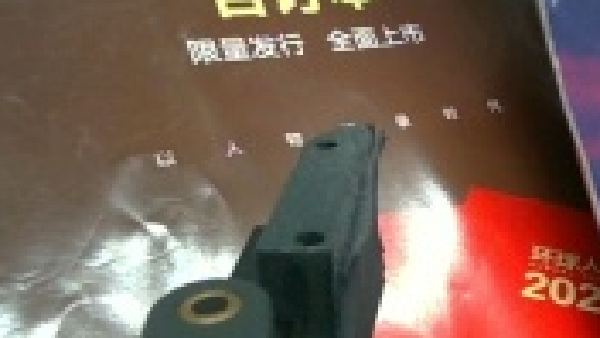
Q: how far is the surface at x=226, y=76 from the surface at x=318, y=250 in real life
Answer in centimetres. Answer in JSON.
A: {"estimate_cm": 9.1}
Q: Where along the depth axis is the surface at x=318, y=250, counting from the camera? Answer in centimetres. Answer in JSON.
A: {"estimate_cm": 7.2}
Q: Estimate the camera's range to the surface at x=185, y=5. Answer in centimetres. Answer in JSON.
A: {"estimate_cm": 16.3}
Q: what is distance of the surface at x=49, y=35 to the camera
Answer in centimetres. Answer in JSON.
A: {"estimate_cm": 15.1}
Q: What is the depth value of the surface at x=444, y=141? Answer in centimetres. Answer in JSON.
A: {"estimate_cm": 16.4}
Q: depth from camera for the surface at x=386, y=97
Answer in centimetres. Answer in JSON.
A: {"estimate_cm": 16.6}
